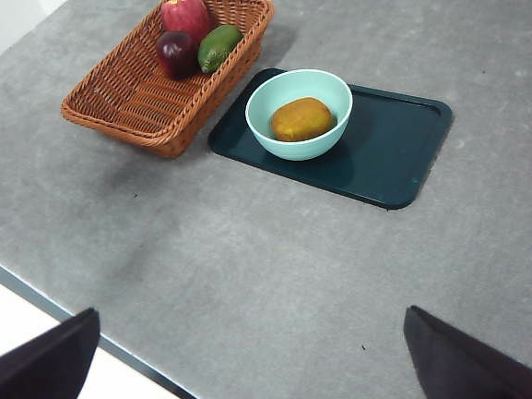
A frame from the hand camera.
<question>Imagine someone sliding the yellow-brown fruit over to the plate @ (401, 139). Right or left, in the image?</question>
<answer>Right.</answer>
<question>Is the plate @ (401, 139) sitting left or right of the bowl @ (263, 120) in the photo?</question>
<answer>Right.</answer>
